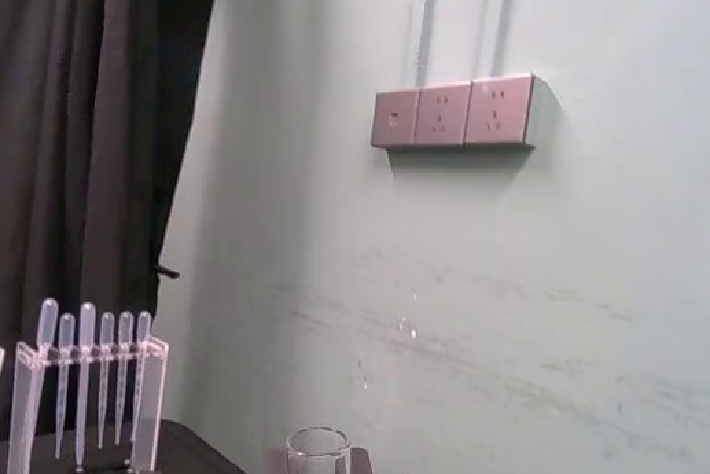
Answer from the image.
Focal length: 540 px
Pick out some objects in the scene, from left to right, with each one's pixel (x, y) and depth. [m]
plastic pipette: [48, 316], 0.544 m
plastic pipette: [66, 323], 0.569 m
plastic pipette: [88, 313], 0.584 m
plastic pipette: [106, 340], 0.606 m
plastic pipette: [143, 326], 0.640 m
pink wall socket: [394, 120], 0.843 m
pink wall socket: [441, 110], 0.776 m
pink wall socket: [500, 109], 0.705 m

